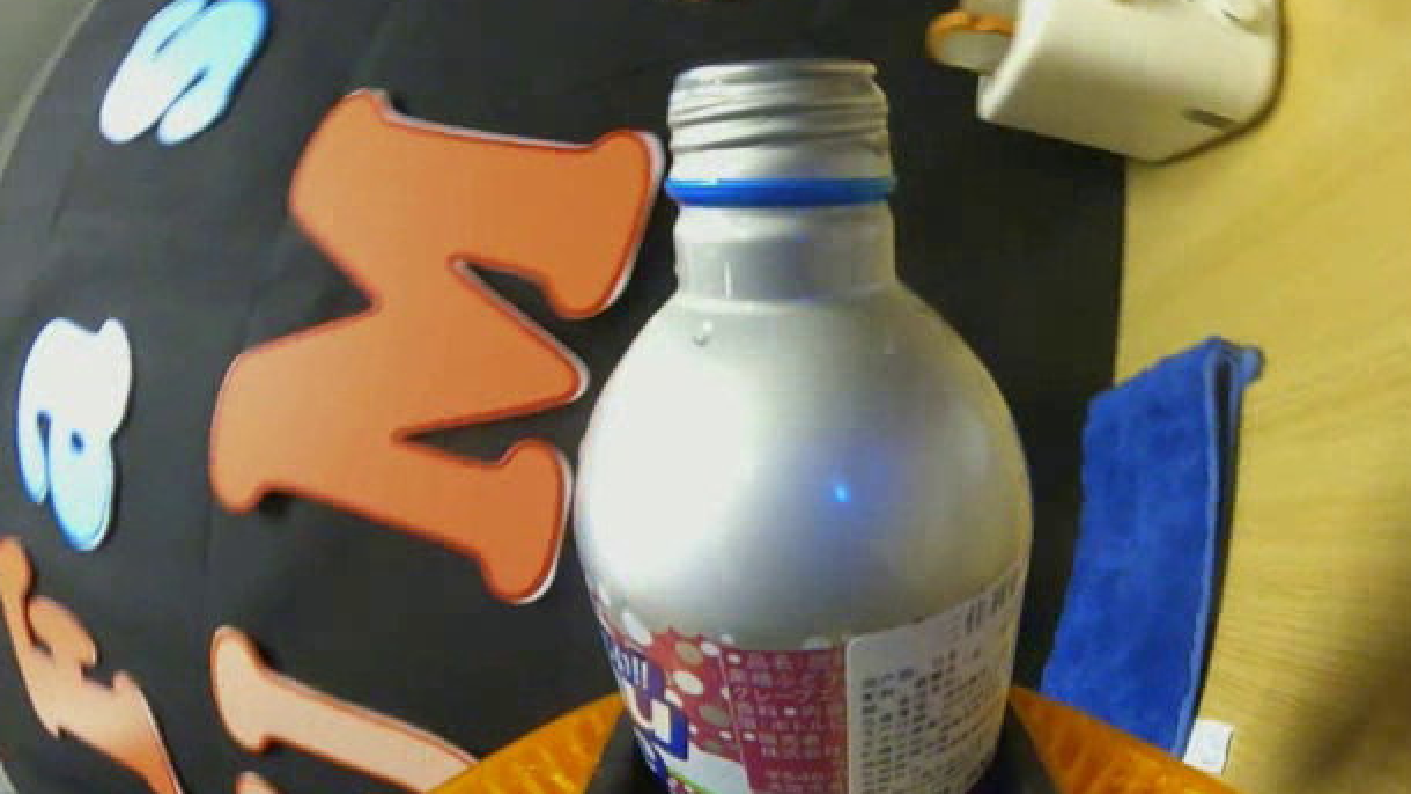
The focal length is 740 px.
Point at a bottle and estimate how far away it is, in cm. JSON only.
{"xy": [799, 450], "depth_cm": 7.9}
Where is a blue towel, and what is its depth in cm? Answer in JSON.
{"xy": [1157, 427], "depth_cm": 44.4}
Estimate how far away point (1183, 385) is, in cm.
41.6
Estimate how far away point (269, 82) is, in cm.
51.0
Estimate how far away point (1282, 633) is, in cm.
28.1
